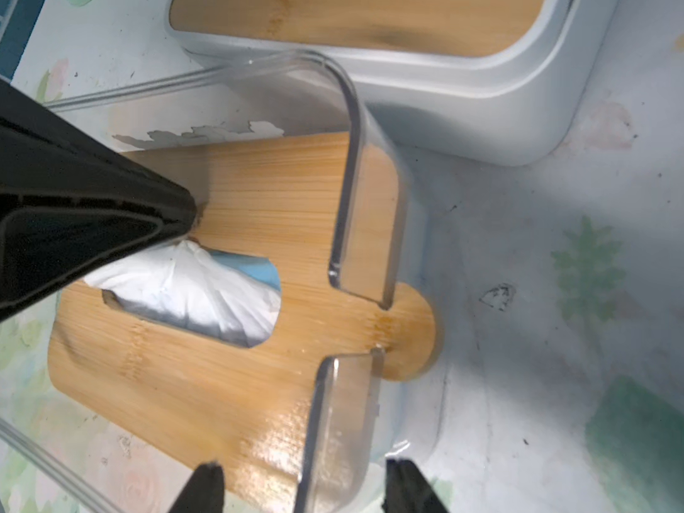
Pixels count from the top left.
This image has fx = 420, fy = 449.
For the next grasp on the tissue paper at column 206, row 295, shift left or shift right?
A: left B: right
A

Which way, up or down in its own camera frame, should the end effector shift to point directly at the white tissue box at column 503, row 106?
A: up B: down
A

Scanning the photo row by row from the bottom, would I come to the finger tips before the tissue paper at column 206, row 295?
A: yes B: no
A

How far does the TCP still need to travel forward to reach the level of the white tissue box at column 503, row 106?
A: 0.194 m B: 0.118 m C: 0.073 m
C

